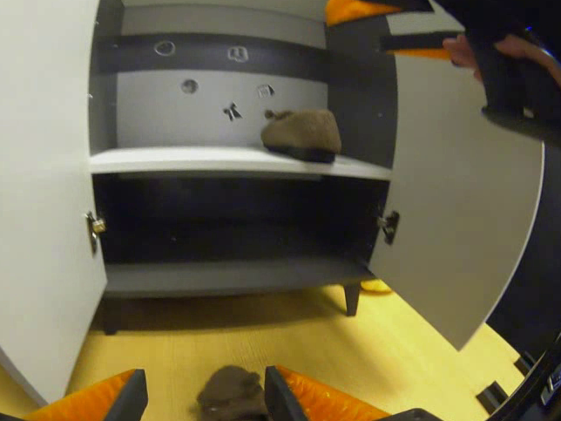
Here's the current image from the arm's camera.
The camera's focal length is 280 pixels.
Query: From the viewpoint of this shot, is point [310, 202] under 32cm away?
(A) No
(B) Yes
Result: (A) No
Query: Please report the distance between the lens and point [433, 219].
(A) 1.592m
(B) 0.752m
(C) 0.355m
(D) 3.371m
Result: (C) 0.355m
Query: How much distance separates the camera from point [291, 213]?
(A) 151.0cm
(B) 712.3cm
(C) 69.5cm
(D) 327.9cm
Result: (C) 69.5cm
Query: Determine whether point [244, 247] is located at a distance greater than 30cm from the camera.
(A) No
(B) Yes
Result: (B) Yes
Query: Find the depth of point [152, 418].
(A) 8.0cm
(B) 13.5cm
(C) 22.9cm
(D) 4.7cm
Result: (C) 22.9cm
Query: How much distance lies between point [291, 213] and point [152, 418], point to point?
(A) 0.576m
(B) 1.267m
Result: (A) 0.576m
